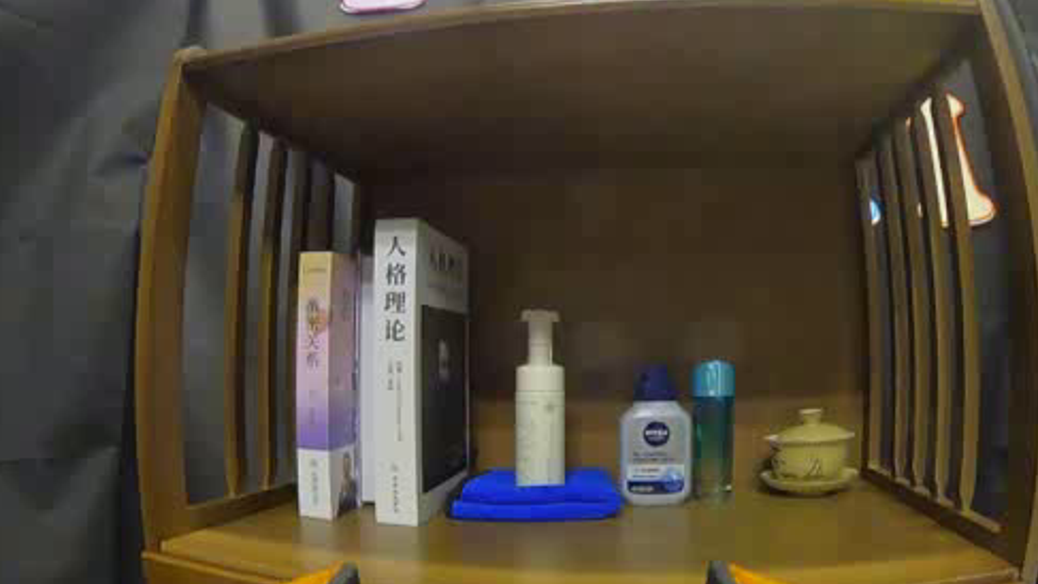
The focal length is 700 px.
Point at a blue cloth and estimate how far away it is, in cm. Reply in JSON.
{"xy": [489, 501], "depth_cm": 52.5}
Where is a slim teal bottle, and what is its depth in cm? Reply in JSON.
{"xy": [715, 384], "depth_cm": 57.5}
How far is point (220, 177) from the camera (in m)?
1.019
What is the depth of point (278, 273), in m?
0.556
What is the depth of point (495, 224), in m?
0.731
